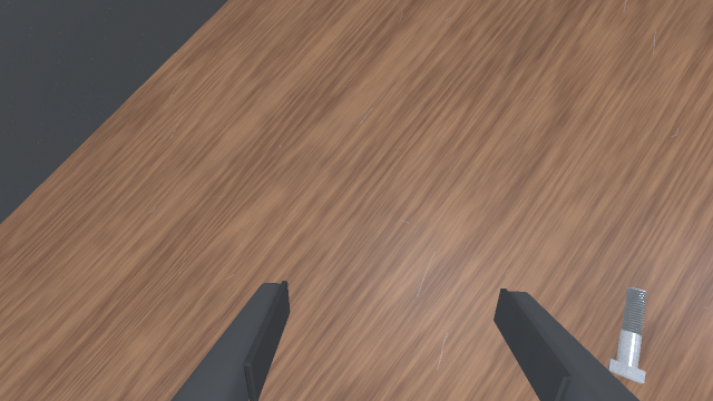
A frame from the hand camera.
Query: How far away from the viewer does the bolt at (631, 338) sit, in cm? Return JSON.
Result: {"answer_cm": 13.9}
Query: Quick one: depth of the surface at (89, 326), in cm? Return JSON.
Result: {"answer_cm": 18.8}
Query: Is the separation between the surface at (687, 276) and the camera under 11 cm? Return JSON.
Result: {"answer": false}
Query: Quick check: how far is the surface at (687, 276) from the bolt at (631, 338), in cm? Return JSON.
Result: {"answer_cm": 5.3}
